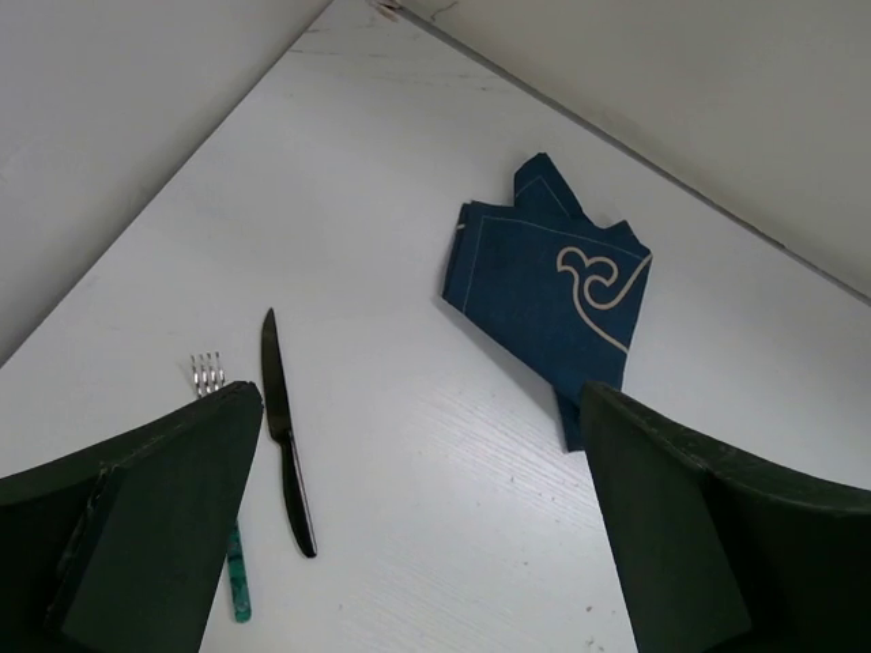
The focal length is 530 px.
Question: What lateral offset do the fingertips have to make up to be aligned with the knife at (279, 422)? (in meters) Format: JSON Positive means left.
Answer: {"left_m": 0.130}

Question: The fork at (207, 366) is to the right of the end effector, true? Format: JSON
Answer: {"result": false}

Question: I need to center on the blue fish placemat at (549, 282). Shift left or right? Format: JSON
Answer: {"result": "right"}

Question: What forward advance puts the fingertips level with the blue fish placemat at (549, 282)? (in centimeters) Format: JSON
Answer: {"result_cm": 29.1}

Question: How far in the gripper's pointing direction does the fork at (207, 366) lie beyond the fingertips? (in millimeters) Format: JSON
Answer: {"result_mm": 184}

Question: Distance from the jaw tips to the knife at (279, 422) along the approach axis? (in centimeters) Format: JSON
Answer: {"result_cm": 14.6}

